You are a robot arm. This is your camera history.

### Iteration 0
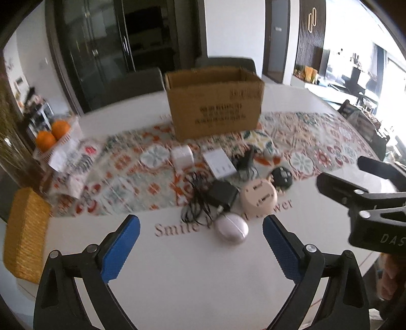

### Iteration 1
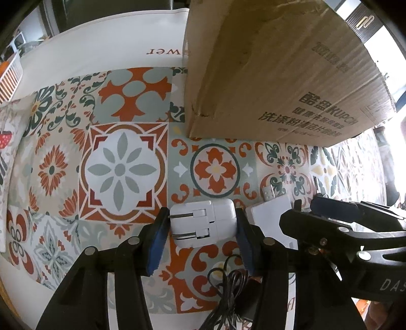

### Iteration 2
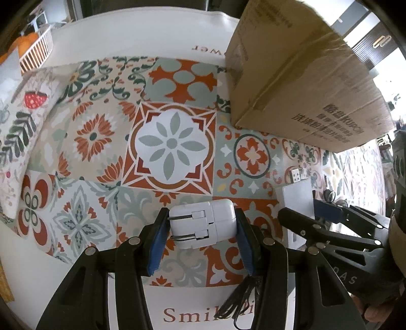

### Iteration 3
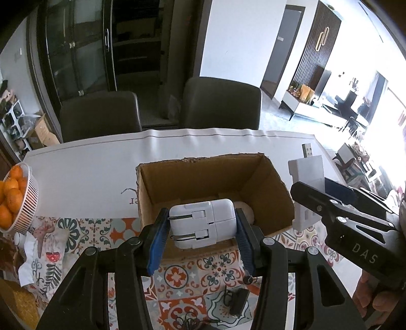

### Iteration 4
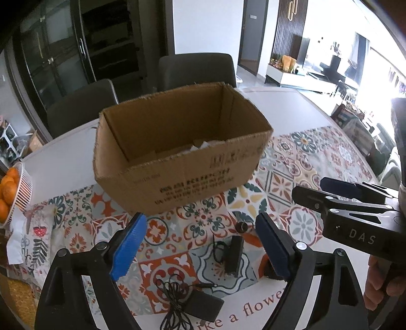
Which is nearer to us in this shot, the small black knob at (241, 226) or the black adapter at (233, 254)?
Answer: The black adapter
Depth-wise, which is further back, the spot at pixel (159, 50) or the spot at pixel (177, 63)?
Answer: The spot at pixel (159, 50)
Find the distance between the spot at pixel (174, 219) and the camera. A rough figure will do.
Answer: About 28 cm
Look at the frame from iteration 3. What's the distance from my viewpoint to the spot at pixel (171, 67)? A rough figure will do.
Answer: About 119 cm
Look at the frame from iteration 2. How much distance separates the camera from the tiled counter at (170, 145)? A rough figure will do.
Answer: About 16 cm
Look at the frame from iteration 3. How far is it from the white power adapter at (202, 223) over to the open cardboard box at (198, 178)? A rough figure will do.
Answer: About 20 cm
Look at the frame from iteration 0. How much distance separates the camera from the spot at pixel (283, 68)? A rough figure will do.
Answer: About 222 cm
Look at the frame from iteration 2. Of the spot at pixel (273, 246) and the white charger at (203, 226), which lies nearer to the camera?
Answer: The spot at pixel (273, 246)
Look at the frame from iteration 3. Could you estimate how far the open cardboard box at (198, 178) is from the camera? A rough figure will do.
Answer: About 29 cm
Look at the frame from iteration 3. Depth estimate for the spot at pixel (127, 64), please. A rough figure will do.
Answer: About 224 cm
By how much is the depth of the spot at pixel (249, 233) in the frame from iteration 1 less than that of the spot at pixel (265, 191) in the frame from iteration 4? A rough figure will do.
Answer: 22 cm
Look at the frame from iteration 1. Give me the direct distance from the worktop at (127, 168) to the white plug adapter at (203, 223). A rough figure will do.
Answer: About 9 cm
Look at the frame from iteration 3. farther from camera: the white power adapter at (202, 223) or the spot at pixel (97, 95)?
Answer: The spot at pixel (97, 95)
